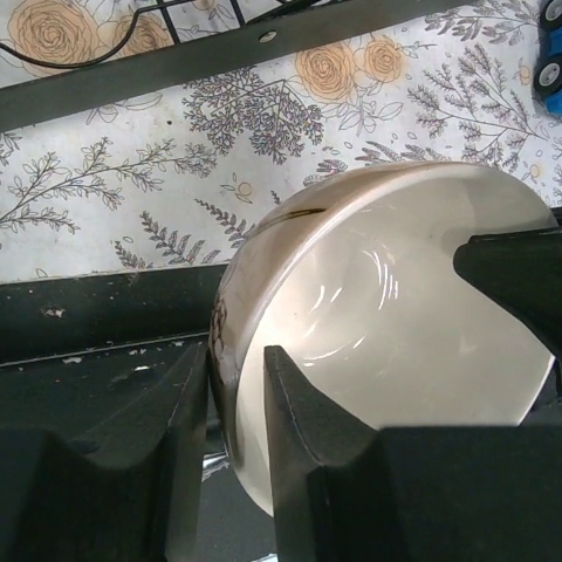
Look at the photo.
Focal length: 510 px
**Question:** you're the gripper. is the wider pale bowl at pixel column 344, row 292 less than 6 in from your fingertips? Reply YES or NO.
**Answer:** YES

